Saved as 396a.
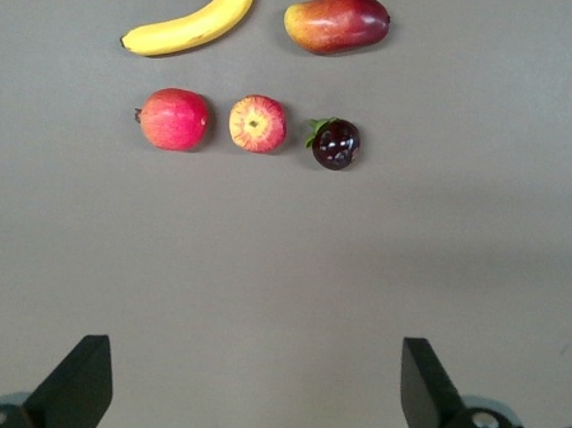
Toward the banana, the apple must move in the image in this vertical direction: up.
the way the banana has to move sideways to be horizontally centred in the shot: right.
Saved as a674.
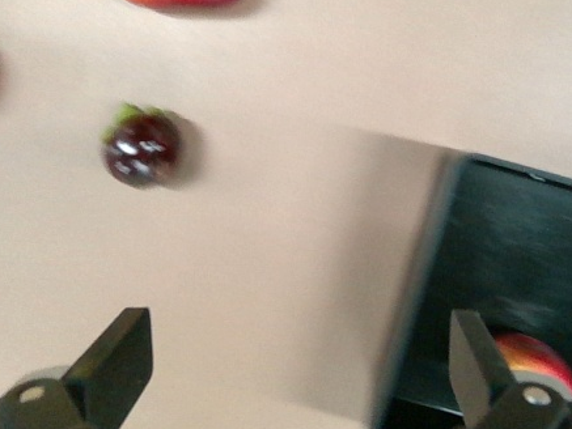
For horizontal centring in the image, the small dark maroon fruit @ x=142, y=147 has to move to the right.
